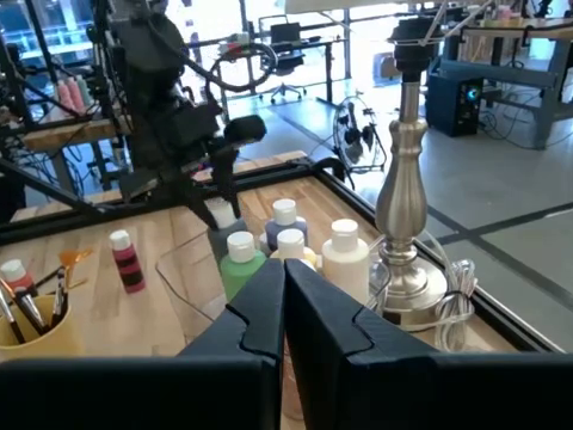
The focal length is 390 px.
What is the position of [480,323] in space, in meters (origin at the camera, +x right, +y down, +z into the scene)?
(0.227, 0.127, 0.477)

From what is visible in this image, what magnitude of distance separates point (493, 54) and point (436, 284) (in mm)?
3518

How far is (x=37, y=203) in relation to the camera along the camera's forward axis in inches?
36.44

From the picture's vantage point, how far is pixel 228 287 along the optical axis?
16.08 inches

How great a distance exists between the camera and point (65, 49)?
7.243ft

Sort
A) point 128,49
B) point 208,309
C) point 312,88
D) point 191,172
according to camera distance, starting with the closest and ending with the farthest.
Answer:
point 128,49 → point 191,172 → point 208,309 → point 312,88

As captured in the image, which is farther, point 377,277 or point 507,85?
point 507,85

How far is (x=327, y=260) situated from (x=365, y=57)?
15.870 ft

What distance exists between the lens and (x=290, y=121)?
155.80 inches

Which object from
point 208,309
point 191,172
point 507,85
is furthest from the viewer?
point 507,85

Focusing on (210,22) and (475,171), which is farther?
(210,22)

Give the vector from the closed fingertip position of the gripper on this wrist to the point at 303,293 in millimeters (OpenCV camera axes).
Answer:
(3, -1, -25)

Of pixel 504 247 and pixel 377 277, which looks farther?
pixel 504 247

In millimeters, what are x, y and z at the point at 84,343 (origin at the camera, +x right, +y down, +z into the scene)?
(-274, 174, 504)

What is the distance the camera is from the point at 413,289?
49.0cm

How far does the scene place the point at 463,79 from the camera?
3.140 metres

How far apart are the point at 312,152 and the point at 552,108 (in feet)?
5.596

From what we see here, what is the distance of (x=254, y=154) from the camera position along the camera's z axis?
321.5cm

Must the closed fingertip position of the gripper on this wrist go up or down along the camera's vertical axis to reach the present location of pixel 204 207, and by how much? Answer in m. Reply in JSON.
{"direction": "up", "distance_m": 0.027}

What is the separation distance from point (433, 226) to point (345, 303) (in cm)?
230.4

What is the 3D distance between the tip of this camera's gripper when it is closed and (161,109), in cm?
35.5

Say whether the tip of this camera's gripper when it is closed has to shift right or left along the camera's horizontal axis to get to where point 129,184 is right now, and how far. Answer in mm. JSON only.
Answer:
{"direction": "left", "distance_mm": 171}

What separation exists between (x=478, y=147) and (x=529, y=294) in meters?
1.775

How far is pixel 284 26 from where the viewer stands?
356.5 centimetres

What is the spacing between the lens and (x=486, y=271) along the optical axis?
1.863 m

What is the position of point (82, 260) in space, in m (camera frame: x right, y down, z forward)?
(-0.376, 0.085, 0.687)

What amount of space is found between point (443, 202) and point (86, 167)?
212.8 cm
